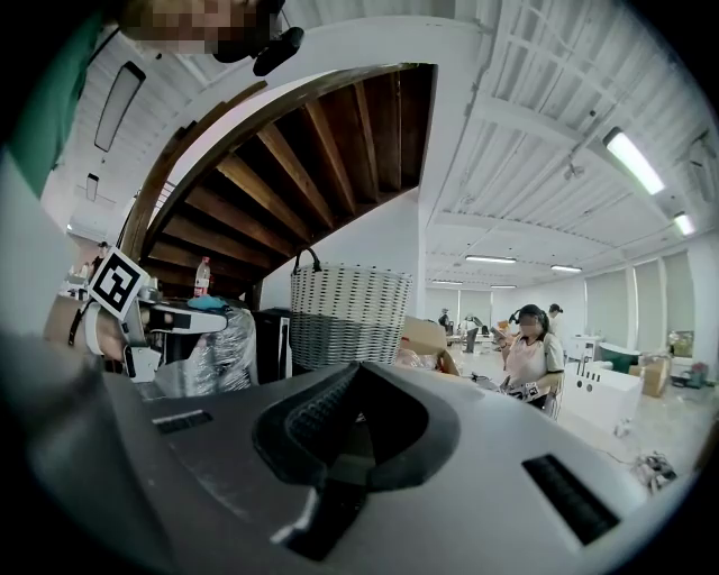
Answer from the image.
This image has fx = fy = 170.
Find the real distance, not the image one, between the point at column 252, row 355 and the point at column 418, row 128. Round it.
193cm

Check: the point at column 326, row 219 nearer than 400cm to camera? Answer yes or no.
Yes

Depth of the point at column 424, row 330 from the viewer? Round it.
146cm

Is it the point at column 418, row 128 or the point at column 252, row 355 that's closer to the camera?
The point at column 252, row 355

